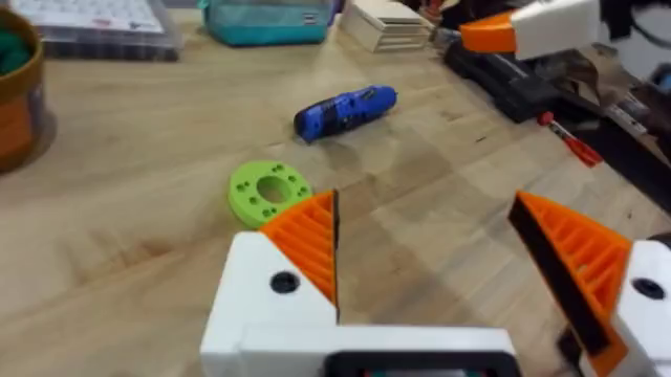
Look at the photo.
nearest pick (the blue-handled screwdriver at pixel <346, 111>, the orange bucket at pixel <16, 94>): the orange bucket
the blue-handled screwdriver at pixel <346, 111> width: 5 cm
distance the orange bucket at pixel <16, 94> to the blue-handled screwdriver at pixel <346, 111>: 35 cm
